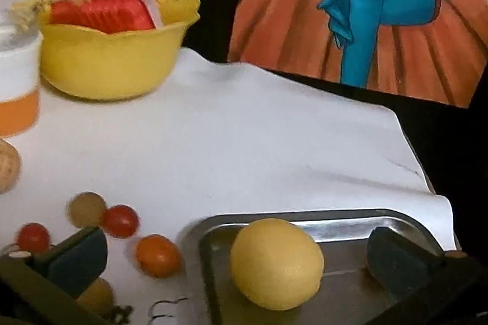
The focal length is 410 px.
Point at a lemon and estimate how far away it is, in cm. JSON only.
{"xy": [277, 264], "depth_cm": 22.8}
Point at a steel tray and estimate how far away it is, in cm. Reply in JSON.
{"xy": [343, 228], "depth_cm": 31.8}
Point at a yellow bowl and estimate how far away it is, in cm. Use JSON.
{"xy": [112, 63], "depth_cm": 39.1}
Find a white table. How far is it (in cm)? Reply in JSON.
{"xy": [233, 135], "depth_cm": 43.3}
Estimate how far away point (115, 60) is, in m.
0.389
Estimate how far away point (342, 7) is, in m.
0.772
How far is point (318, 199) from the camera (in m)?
0.360
